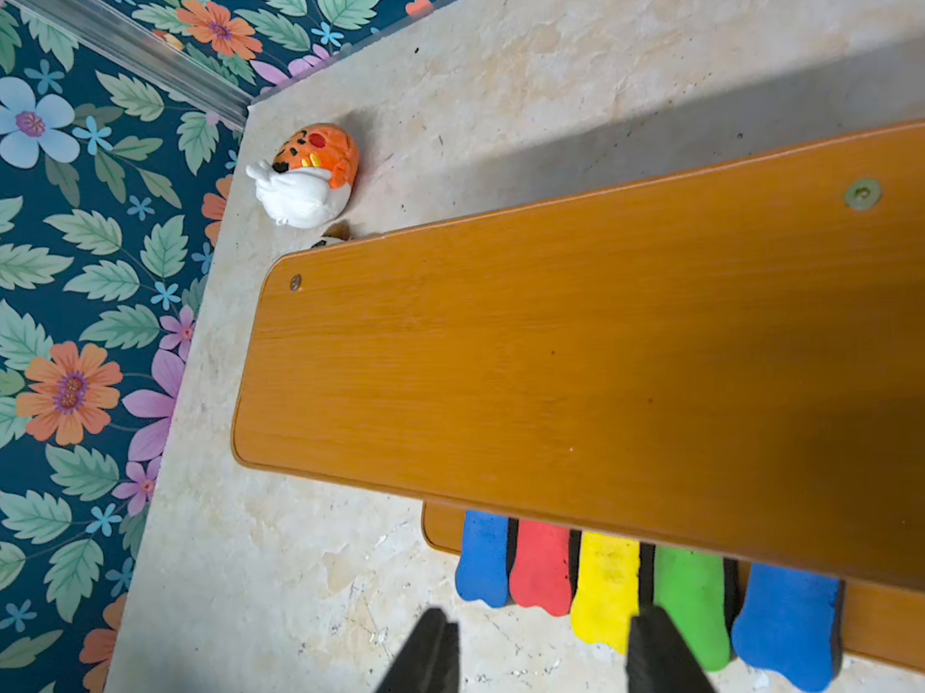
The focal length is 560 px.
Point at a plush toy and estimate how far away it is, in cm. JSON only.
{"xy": [303, 183], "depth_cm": 47.8}
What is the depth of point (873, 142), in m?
0.134
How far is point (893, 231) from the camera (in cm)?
12.7
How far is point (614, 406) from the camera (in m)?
0.155
